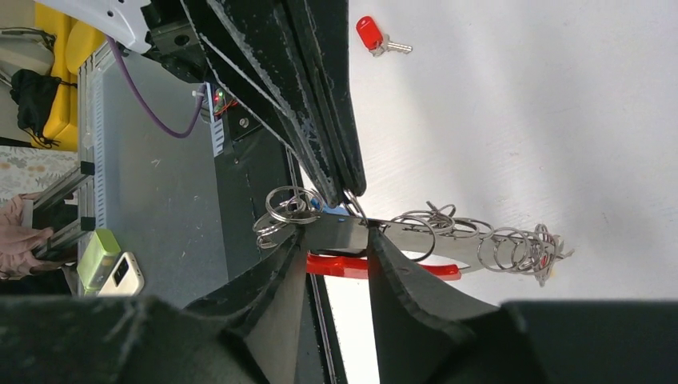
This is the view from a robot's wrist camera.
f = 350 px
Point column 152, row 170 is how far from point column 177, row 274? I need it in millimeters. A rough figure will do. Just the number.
206

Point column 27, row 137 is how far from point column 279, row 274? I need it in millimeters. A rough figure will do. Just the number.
2867

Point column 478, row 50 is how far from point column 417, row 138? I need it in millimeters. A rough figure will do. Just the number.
103

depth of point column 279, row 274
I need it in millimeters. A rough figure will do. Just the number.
94

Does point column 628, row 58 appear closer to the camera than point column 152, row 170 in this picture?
yes

